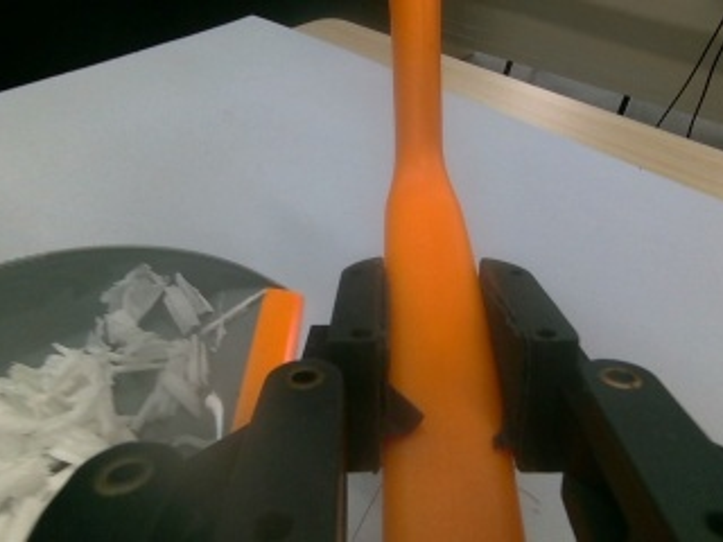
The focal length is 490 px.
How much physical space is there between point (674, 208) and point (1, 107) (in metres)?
0.45

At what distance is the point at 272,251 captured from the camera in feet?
0.81

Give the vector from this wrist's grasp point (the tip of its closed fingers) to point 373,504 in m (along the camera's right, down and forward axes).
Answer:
(-0.011, 0.068, 0.045)

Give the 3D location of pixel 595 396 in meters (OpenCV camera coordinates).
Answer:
(0.032, 0.017, 0.065)

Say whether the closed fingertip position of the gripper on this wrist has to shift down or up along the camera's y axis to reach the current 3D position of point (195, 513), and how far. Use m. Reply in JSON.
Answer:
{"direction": "down", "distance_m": 0.022}

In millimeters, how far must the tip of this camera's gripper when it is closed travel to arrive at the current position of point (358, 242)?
140

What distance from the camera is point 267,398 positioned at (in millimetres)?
69

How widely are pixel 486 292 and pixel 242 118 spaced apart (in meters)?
0.29

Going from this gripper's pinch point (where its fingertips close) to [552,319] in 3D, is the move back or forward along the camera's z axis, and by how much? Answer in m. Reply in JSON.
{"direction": "back", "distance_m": 0.031}

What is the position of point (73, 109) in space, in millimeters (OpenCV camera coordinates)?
(-206, -116, 362)

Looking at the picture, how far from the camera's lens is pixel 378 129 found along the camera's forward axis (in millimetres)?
329

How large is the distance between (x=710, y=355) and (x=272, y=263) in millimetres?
197

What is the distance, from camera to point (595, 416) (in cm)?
6.3

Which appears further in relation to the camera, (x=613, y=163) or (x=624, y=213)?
(x=613, y=163)

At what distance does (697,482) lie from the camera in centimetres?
4.9

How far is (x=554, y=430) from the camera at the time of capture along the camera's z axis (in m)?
0.08

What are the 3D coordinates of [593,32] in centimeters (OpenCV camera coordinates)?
(60.2, -61.9, 123.4)

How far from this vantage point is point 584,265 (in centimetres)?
23.2

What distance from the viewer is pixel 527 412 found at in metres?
0.08

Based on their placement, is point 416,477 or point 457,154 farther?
point 457,154

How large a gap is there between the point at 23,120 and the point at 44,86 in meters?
0.06

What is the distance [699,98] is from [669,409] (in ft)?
4.57

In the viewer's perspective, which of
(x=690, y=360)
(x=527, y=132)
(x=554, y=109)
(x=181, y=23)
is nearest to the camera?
(x=690, y=360)

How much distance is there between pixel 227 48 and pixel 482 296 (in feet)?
1.36

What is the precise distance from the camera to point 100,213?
27.3 cm

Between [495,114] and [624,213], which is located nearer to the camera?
[624,213]

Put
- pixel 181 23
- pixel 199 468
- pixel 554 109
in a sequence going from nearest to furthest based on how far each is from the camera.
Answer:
pixel 199 468, pixel 554 109, pixel 181 23
